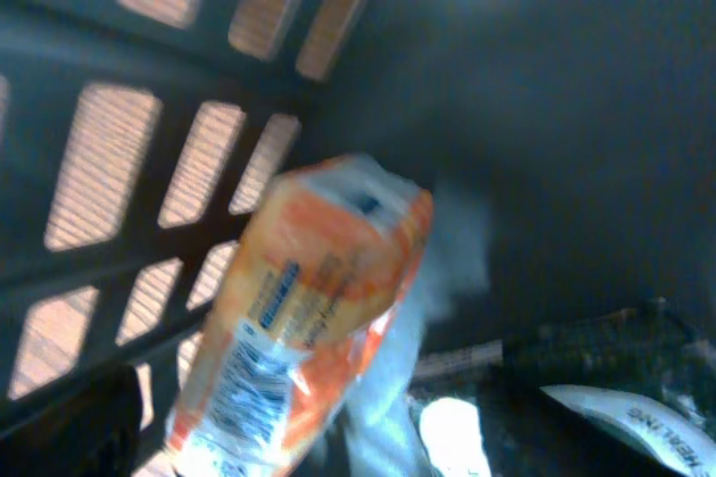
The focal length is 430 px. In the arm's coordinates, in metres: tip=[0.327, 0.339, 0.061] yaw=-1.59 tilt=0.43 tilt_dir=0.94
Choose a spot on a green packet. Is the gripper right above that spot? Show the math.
Green packet: at (625, 365)
Where the gripper would land: (301, 391)
Offset right in the picture: about 0.065 m
Offset up in the picture: about 0.010 m
Picture right, in the arm's axes = (cos(yaw), sin(yaw)) = (cos(-1.59), sin(-1.59)) = (-0.019, -1.000)
Picture up, in the arm's axes = (-sin(yaw), cos(yaw)) = (1.000, -0.019)
Move = offset right * picture right + offset up * picture up = 0.065 * (-0.019, -1.000) + 0.010 * (1.000, -0.019) = (0.009, -0.065) m
New position = tip + move = (0.327, 0.339) + (0.009, -0.065) = (0.336, 0.274) m
Length of the move = sqrt(0.009^2 + (-0.065)^2) = 0.066 m
Lined up (within 0.02 m)? 0.066 >= 0.02, so no
